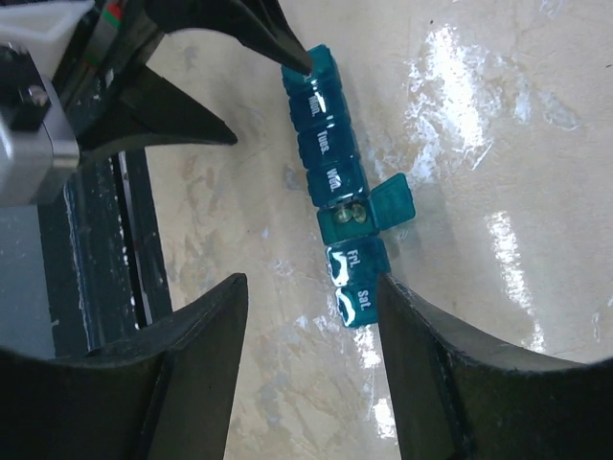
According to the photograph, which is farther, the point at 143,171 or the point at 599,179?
the point at 143,171

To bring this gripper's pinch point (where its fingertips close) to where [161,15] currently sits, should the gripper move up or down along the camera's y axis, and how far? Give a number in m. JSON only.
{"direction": "up", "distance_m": 0.106}

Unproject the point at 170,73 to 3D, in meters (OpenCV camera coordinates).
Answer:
(-0.135, -0.153, 0.353)

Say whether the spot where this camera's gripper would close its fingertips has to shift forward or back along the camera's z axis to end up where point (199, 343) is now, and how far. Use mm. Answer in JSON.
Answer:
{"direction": "back", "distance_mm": 63}

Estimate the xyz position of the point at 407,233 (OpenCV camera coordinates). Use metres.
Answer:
(0.066, -0.002, 0.265)

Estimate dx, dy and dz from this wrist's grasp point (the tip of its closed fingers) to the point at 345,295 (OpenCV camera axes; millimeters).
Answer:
(22, 22, 106)

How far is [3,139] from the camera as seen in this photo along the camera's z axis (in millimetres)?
122

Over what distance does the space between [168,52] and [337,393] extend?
1.112ft

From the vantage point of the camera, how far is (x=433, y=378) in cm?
7.8

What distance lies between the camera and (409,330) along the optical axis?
0.096 m

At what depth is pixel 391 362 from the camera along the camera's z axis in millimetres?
118

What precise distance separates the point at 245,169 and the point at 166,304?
14.3 centimetres

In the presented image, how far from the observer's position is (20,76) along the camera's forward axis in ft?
0.421

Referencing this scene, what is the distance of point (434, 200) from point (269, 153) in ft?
0.447

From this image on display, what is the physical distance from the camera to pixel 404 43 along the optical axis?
27.2 centimetres

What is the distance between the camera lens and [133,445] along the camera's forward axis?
2.43 inches

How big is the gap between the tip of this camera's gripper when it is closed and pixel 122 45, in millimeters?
131

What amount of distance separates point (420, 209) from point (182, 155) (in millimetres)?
217

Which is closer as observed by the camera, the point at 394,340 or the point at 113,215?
the point at 394,340

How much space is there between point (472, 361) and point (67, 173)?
15.4 cm

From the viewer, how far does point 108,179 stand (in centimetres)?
37.1

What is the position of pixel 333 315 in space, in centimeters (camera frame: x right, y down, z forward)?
(1.5, 6.0, 28.2)

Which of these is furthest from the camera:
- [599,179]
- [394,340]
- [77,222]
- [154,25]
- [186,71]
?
[77,222]

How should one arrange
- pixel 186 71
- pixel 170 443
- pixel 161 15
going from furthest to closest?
pixel 186 71, pixel 161 15, pixel 170 443

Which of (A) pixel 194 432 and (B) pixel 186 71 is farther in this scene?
(B) pixel 186 71

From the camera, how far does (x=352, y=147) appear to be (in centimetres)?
26.0

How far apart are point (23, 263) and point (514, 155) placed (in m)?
0.483
